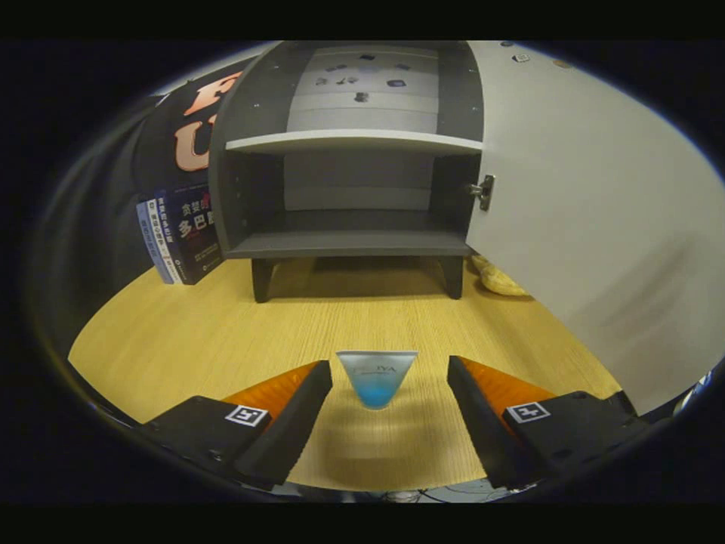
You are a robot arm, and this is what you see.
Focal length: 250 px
closest to cam between the point at (498, 147) and the point at (503, 397)?
the point at (503, 397)

closest to cam between the point at (492, 214) and the point at (278, 300)?
the point at (492, 214)

closest to cam between the point at (507, 163) and the point at (326, 188)?
the point at (507, 163)

